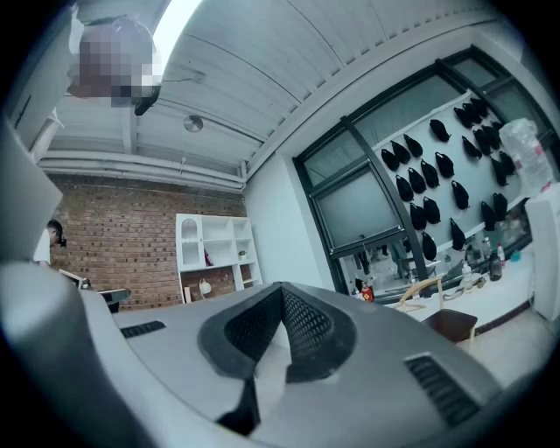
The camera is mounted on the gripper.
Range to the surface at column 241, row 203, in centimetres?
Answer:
259.4 cm
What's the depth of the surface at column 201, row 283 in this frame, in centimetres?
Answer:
141.6 cm
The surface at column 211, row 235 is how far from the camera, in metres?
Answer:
1.832 m
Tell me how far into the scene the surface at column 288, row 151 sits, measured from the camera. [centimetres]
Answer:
199.7 cm
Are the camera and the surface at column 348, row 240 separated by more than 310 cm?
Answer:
no
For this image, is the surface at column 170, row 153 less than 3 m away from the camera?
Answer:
yes
